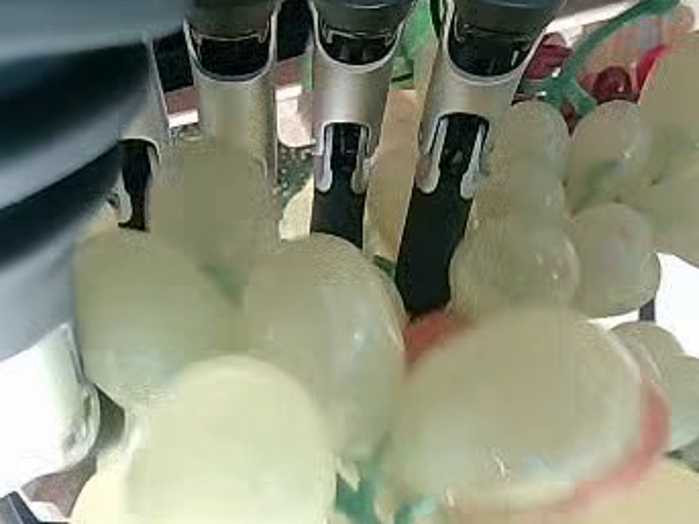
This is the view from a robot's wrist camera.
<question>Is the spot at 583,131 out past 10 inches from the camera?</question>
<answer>No.</answer>
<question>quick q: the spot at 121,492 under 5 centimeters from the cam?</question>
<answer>No.</answer>
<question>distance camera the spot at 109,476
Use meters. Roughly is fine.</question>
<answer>0.09 meters.</answer>
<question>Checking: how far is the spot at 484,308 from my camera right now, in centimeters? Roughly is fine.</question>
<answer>12 centimeters.</answer>
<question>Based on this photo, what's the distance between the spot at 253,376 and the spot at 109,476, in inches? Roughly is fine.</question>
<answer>1 inch.</answer>
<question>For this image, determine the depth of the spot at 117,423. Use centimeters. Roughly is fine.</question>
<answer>9 centimeters.</answer>
